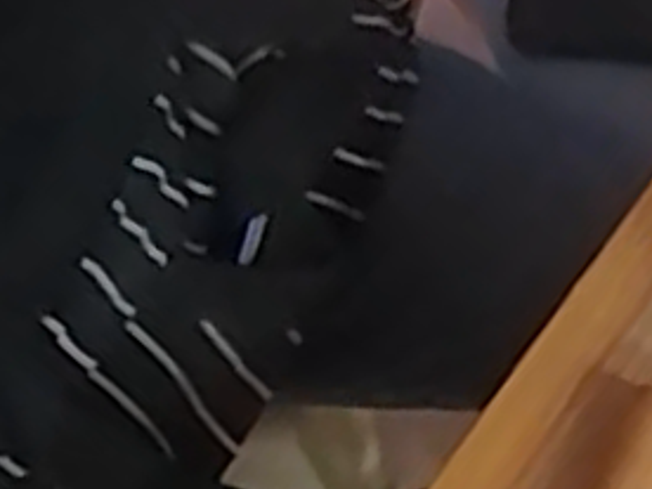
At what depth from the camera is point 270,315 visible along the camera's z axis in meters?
0.572

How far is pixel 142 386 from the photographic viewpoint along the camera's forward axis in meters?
0.577

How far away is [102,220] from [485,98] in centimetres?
21.5

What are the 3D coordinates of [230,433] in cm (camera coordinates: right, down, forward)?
(-3.7, 7.3, 58.3)

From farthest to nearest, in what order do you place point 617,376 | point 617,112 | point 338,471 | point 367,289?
point 338,471 → point 617,112 → point 367,289 → point 617,376

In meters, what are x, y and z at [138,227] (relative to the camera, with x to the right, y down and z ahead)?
(-0.065, -0.006, 0.528)

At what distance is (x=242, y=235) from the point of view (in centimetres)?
57.1

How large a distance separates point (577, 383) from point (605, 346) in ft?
0.046

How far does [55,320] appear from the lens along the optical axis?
501 mm

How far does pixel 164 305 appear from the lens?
57.1 centimetres

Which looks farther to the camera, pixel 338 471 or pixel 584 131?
pixel 338 471

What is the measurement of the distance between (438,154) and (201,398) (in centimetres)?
14.1

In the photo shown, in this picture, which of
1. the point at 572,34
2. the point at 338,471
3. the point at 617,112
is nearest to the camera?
the point at 617,112

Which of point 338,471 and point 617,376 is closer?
point 617,376

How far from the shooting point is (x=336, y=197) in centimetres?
62.3

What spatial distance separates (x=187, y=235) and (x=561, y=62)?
0.278 m

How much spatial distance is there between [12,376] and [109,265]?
5.6cm

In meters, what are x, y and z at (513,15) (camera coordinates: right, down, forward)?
(0.101, -0.123, 0.811)

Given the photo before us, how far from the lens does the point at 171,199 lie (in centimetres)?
55.5

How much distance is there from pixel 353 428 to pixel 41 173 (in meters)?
0.529

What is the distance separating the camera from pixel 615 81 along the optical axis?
76.1cm

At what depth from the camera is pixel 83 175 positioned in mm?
474
